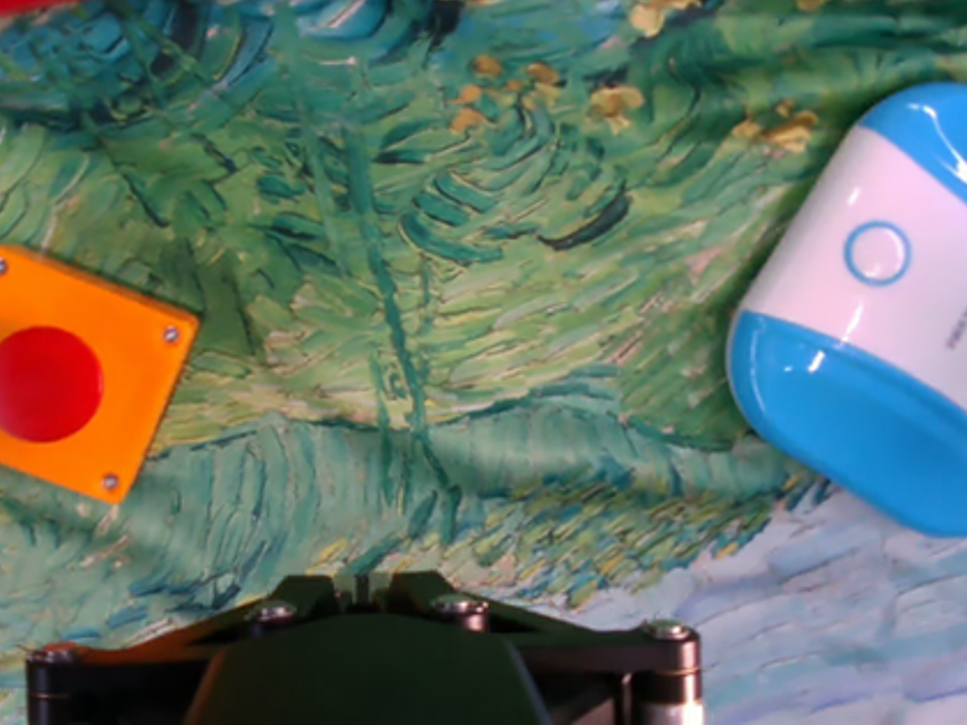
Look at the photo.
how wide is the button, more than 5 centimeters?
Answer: nope
